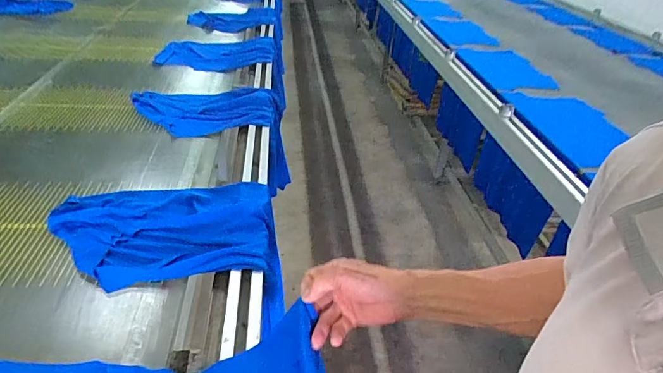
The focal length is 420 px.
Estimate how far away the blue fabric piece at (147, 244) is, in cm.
73.6
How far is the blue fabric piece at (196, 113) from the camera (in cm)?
111.1
